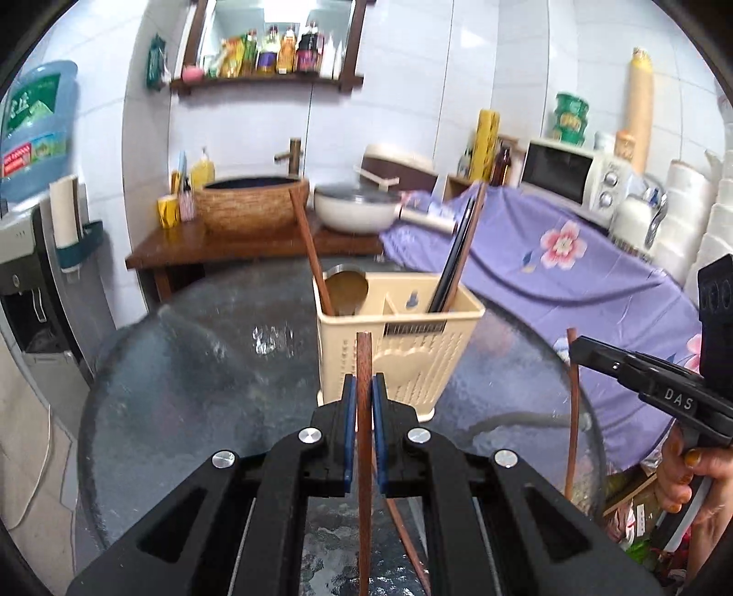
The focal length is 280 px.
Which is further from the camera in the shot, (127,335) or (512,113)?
(512,113)

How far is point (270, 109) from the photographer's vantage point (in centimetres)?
87.6

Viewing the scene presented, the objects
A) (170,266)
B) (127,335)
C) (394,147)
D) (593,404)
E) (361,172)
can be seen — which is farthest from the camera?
(394,147)

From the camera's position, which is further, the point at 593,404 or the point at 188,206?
the point at 188,206

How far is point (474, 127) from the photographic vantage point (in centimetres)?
114.5

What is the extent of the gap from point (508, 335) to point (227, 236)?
788 mm

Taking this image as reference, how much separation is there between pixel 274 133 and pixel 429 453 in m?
1.22

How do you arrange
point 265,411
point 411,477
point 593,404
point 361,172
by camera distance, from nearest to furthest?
point 411,477
point 265,411
point 593,404
point 361,172

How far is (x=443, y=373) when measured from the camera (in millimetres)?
270

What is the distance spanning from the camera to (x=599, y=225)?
64.2cm

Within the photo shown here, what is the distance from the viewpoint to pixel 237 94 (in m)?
0.79

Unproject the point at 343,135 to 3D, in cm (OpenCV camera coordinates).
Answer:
(-9.3, -73.8, 103.3)

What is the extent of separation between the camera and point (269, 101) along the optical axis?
2.806ft

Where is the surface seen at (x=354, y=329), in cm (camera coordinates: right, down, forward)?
(-0.8, 1.5, 20.8)

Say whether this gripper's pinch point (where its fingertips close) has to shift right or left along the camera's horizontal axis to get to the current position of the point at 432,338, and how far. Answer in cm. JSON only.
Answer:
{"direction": "right", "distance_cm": 5.7}

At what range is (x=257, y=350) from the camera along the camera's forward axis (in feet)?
1.27

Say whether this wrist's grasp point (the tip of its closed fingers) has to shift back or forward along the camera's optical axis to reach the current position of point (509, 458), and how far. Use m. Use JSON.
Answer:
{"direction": "back", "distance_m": 0.069}

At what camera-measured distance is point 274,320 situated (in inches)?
17.69

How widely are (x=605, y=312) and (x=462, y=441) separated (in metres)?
0.61

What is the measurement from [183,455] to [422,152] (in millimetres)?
1385

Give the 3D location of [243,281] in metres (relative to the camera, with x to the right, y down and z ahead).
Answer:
(-0.258, -0.059, 0.551)

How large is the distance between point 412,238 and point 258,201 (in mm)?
477

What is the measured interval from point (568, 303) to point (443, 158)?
3.101 feet

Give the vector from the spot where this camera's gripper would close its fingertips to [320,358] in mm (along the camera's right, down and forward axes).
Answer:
(-37, 7, 101)

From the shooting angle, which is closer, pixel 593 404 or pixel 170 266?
pixel 593 404

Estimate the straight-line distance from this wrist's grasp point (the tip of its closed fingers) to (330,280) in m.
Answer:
0.13

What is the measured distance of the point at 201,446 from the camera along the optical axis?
242 millimetres
